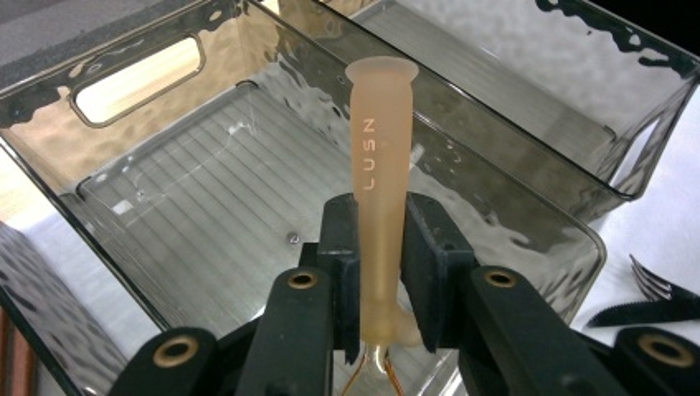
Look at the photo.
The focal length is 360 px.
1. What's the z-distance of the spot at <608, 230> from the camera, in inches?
about 10.1 inches
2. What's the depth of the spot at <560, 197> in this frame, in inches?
about 7.8 inches
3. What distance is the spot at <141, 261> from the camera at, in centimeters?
about 21.1 centimeters
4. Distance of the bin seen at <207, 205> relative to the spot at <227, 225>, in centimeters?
about 2.0 centimeters
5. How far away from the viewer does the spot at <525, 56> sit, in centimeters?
about 31.6 centimeters
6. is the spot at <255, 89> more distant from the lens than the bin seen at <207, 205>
yes
